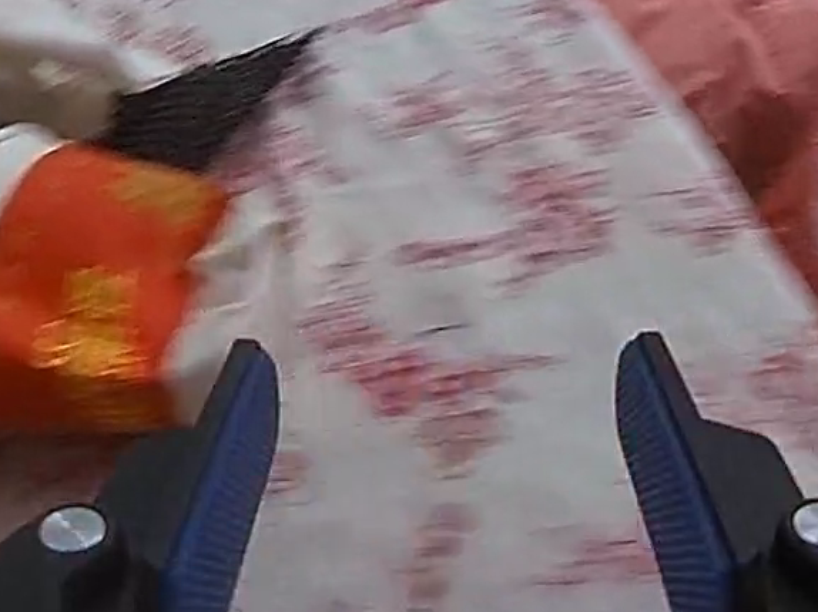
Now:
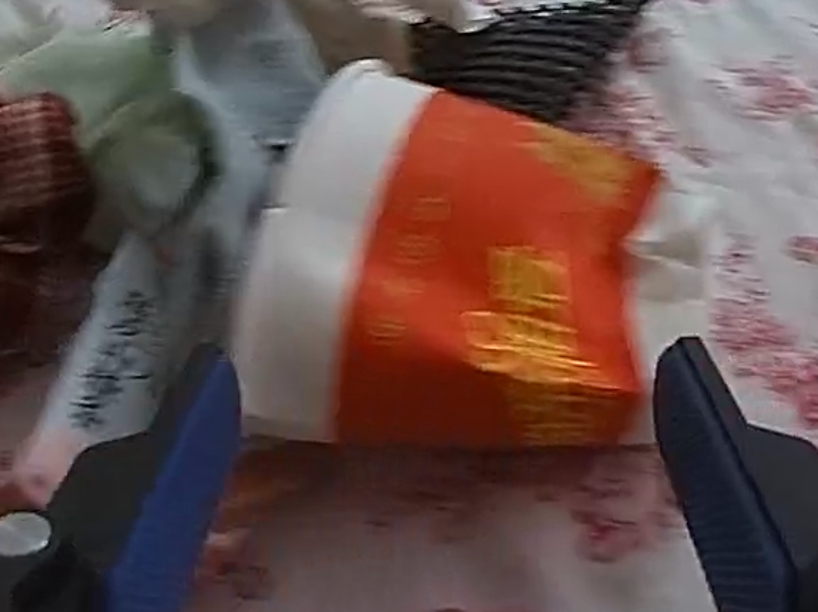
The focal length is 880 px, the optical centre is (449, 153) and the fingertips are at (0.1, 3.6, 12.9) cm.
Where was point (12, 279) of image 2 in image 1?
out of view
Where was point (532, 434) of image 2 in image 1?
[96, 420]
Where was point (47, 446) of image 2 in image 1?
out of view
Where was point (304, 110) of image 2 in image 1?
out of view
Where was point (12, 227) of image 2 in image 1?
out of view
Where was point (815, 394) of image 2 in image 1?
[395, 385]
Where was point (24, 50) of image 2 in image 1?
out of view
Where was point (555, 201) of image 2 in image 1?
[134, 229]
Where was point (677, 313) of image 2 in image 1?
[236, 316]
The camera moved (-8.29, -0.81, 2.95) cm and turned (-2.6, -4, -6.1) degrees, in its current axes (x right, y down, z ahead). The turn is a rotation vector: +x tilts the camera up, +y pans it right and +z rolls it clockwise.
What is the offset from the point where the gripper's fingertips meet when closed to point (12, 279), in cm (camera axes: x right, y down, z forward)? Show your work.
In image 1: out of view, so can't triangulate
Estimated depth ≈ 17.5 cm
Right of the camera ≈ -9.6 cm
Down from the camera ≈ 2.8 cm
From the fingertips = (right, down, depth) − fingertips = (-9.6, 2.8, 17.5) − (0.1, 3.6, 12.9) = (-9.7, -0.8, 4.6) cm
Is that point where the fingertips would close? no
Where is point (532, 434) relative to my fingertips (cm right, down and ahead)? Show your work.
In image 1: (96, 420)
Lens distortion: too large to triangulate
Estimated depth ≈ 15.0 cm
Right of the camera ≈ 1.5 cm
Down from the camera ≈ 5.0 cm
From the fingertips = (right, down, depth) − fingertips = (1.5, 5.0, 15.0) − (0.1, 3.6, 12.9) = (1.4, 1.4, 2.1) cm
Is that point where the fingertips would close? no
